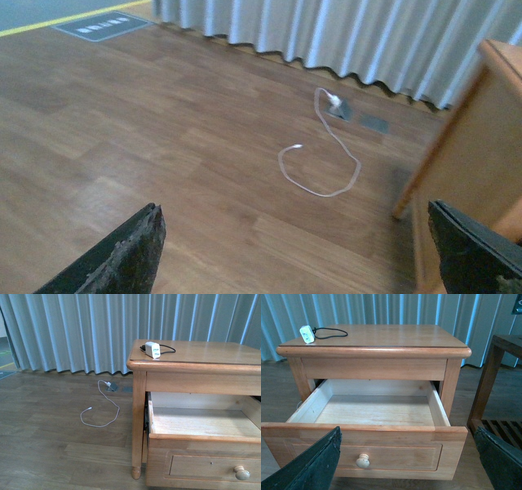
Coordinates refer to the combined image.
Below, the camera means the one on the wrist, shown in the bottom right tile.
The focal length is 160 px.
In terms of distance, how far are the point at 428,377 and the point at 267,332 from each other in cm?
186.1

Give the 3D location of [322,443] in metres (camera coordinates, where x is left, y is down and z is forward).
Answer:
(0.036, 0.025, 0.083)

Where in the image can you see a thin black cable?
[330,335]

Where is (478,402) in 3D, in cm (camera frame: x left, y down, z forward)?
(-40.7, 4.2, 76.0)

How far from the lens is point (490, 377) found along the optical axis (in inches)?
27.16

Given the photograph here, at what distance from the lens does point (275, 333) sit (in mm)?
1595

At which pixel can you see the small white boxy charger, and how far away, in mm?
(307, 334), 401 mm

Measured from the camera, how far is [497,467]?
7.9cm

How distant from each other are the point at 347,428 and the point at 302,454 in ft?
0.694

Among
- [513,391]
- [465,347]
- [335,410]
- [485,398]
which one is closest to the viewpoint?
[465,347]

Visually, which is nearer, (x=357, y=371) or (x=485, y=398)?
(x=357, y=371)

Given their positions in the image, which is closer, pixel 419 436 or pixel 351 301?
pixel 419 436

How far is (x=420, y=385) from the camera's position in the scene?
545 millimetres

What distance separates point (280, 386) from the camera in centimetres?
127.7

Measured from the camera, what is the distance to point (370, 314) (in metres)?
1.426

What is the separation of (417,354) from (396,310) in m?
1.192

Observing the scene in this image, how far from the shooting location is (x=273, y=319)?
1492 millimetres

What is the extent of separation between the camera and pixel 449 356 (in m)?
0.389

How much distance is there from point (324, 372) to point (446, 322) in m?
1.316
